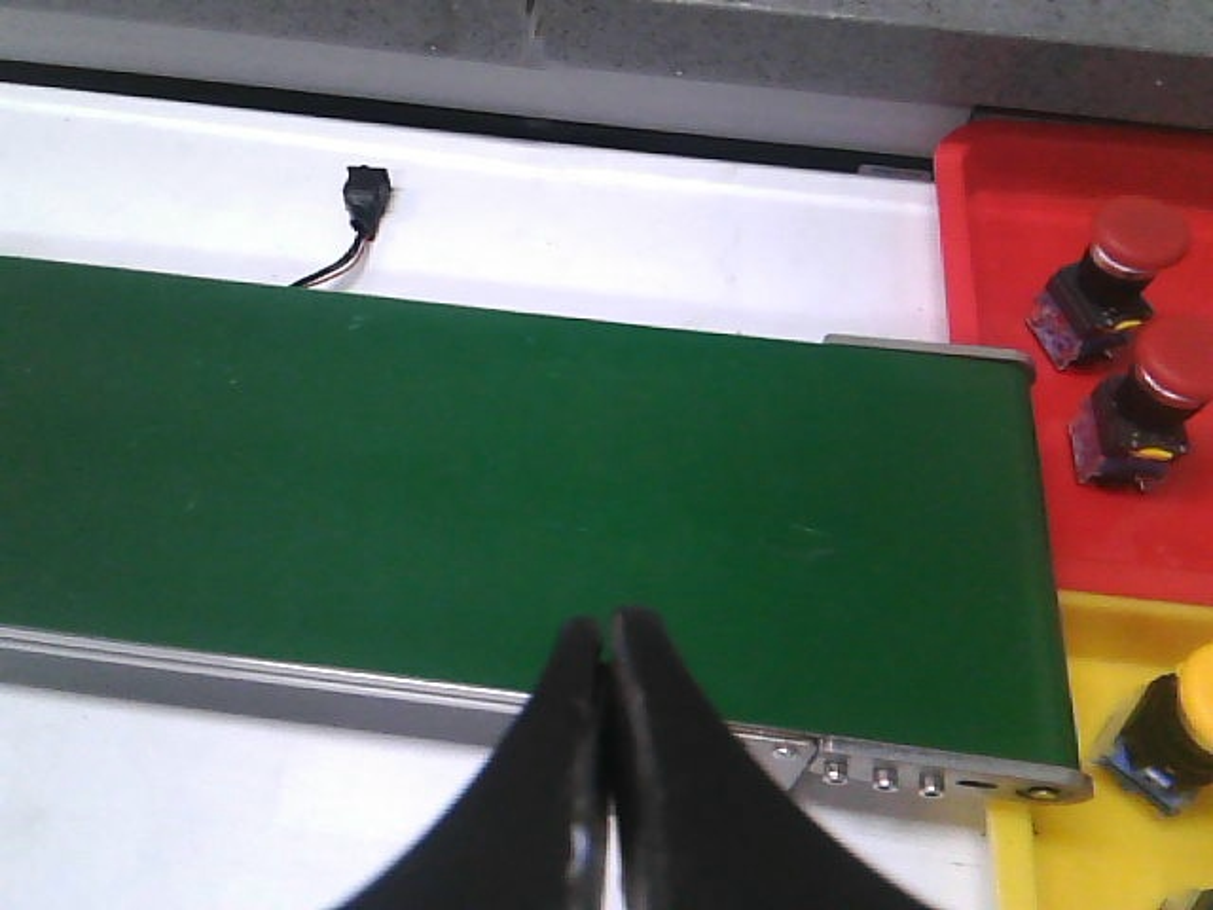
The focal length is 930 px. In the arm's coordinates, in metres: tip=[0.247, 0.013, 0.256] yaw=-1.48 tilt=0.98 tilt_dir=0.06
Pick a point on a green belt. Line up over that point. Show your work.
Green belt: pixel (512, 493)
Going straight down, the gripper lands: below the picture
Error right in the picture ≈ -0.029 m
Error up in the picture ≈ 0.129 m
Picture right, in the arm's axes = (cos(yaw), sin(yaw)) = (cos(-1.48), sin(-1.48)) = (0.091, -0.996)
Picture up, in the arm's axes = (-sin(yaw), cos(yaw)) = (0.996, 0.091)
Move = error right × picture right + error up × picture up = -0.029 × (0.091, -0.996) + 0.129 × (0.996, 0.091) = (0.126, 0.041) m
Goal = tip + move = (0.247, 0.013) + (0.126, 0.041) = (0.373, 0.054) m
Length of the move = √(0.126² + 0.041²) = 0.133 m
Lined up before the move (within 0.02 m)? 0.133 ≥ 0.02, so no
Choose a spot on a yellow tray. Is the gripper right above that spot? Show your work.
Yellow tray: pixel (1090, 655)
Going straight down, the gripper lands: below the picture
Error right in the picture ≈ 0.188 m
Error up in the picture ≈ 0.096 m
Picture right, in the arm's axes = (cos(yaw), sin(yaw)) = (cos(-1.48), sin(-1.48)) = (0.091, -0.996)
Picture up, in the arm's axes = (-sin(yaw), cos(yaw)) = (0.996, 0.091)
Move = error right × picture right + error up × picture up = 0.188 × (0.091, -0.996) + 0.096 × (0.996, 0.091) = (0.113, -0.179) m
Goal = tip + move = (0.247, 0.013) + (0.113, -0.179) = (0.360, -0.166) m
Length of the move = √(0.113² + (-0.179)²) = 0.212 m
Lined up (within 0.02 m)? 0.212 ≥ 0.02, so no
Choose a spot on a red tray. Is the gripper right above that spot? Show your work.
Red tray: pixel (995, 209)
Going straight down, the gripper lands: below the picture
Error right in the picture ≈ 0.207 m
Error up in the picture ≈ 0.333 m
Picture right, in the arm's axes = (cos(yaw), sin(yaw)) = (cos(-1.48), sin(-1.48)) = (0.091, -0.996)
Picture up, in the arm's axes = (-sin(yaw), cos(yaw)) = (0.996, 0.091)
Move = error right × picture right + error up × picture up = 0.207 × (0.091, -0.996) + 0.333 × (0.996, 0.091) = (0.351, -0.176) m
Goal = tip + move = (0.247, 0.013) + (0.351, -0.176) = (0.598, -0.163) m
Length of the move = √(0.351² + (-0.176)²) = 0.393 m
Lined up (within 0.02 m)? 0.393 ≥ 0.02, so no
